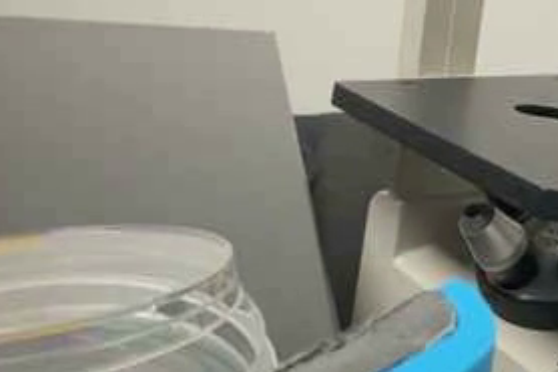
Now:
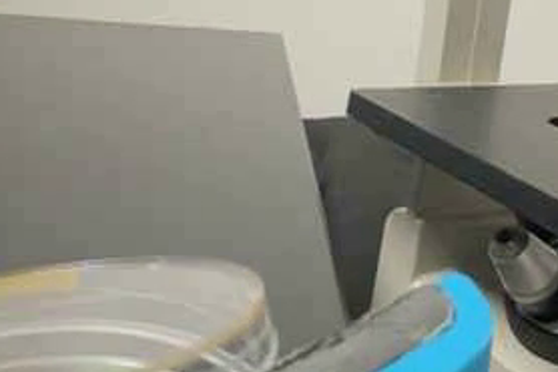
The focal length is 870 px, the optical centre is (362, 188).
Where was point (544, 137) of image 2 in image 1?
[511, 123]
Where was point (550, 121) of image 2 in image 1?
[517, 108]
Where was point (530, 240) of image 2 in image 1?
[495, 214]
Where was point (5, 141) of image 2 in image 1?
[19, 131]
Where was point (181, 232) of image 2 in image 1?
[181, 207]
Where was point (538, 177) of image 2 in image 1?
[499, 156]
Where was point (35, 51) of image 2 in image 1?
[41, 50]
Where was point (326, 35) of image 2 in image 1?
[317, 33]
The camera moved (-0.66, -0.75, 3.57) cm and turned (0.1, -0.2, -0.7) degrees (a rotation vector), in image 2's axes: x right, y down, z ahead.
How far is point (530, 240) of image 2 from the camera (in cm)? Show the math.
Same point in image 1: (495, 214)
Lens distortion: small
Corrected for the turn = (495, 214) rotated by (-0.1, 0.2, 0.7) degrees = (498, 217)
Disparity in x = 498 - 530 = -32 px
Pixels from centre = 498 - 362 = 136 px
Depth = (focal length × move right - pixels from centre × move ahead) / disparity = (870 × (-0.66) - 136 × 3.57) / (-32) = (-574.2 - 485.52) / (-32) = -1059.72 / (-32) = 33.1 cm
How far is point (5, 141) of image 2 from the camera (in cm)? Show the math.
Same point in image 1: (19, 131)
Lens distortion: small
Corrected for the turn = (19, 131) rotated by (-0.1, 0.2, 0.7) degrees = (23, 128)
Disparity in x = 23 - 5 = 18 px
Pixels from centre = 23 - 362 = -339 px
Depth = (focal length × move right - pixels from centre × move ahead) / disparity = (870 × (-0.66) - (-339) × 3.57) / 18 = (-574.2 - (-1210.23)) / 18 = 636.03 / 18 = 35.3 cm
